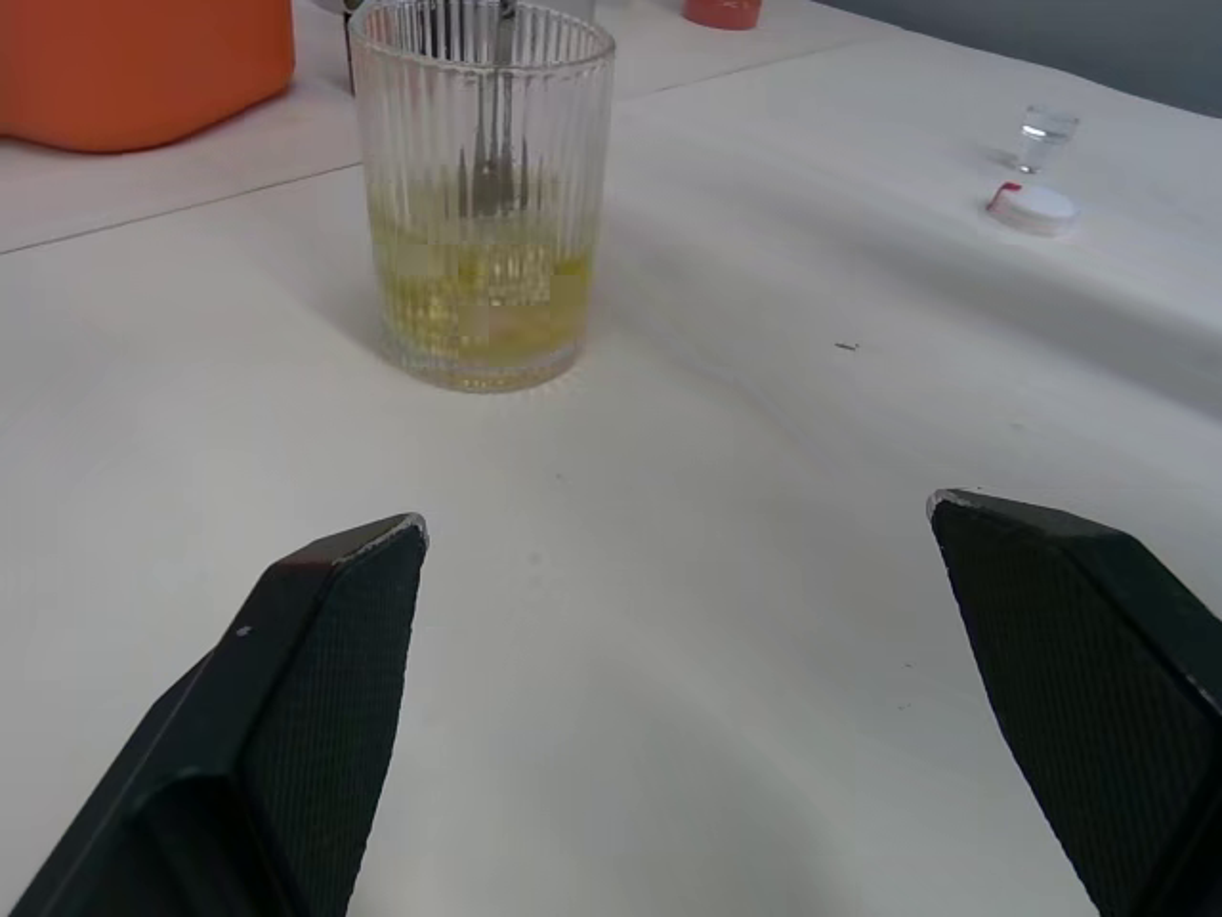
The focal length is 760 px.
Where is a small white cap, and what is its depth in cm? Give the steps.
Pixel: (1028, 209)
Endpoints: (995, 196), (1073, 222)
Size in the image = √((1073 - 995)² + (222 - 196)²) = 82 px
True size ≈ 3.8 cm
Depth = focal length · true size / size in the image = 760 · 3.8 / 82 = 35.2 cm
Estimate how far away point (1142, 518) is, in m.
0.217
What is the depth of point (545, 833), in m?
0.137
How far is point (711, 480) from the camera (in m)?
0.213
